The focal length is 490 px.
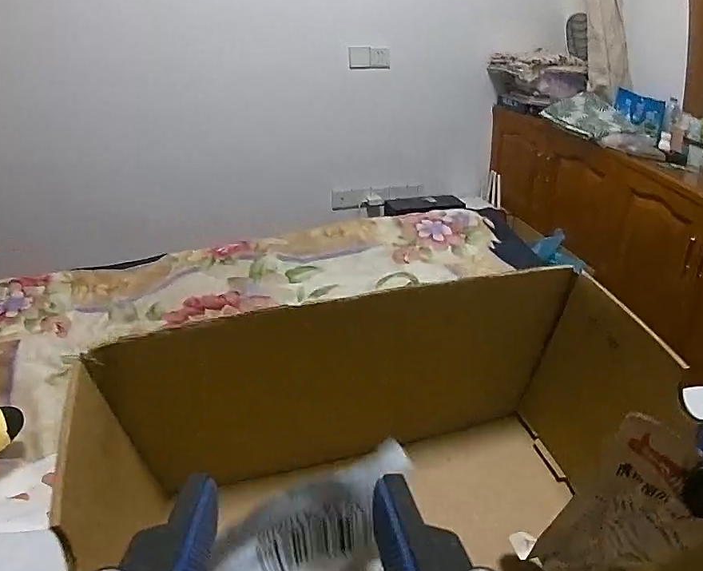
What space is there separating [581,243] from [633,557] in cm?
165.2

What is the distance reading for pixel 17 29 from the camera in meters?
1.25

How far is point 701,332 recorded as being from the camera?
116.0cm

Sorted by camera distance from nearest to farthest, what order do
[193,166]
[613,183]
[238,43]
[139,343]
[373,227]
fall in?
1. [139,343]
2. [373,227]
3. [613,183]
4. [238,43]
5. [193,166]

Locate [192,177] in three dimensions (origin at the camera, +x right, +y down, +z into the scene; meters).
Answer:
(-0.592, -0.424, 1.773)

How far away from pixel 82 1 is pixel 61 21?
0.10 m

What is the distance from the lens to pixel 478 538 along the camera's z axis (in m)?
0.27

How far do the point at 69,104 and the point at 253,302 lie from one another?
44.53 inches

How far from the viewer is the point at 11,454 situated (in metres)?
0.57

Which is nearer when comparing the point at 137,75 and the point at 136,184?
the point at 137,75

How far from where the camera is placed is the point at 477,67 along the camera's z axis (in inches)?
74.48

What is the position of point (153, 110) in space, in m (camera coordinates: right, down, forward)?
(-0.687, -0.655, 1.596)

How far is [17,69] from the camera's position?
131.8 cm

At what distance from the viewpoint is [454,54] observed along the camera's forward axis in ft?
6.04

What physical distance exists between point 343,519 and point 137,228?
1886mm

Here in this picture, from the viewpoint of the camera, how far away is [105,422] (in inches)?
8.63

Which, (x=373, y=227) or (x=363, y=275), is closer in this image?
(x=363, y=275)

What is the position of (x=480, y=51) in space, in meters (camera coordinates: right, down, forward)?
(0.556, -0.997, 1.860)

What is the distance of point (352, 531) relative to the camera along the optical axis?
12.4cm

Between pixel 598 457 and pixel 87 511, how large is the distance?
293 millimetres

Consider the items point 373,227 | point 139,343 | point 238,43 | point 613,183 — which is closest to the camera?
point 139,343

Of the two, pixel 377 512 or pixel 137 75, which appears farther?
pixel 137 75

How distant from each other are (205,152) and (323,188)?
49.6cm
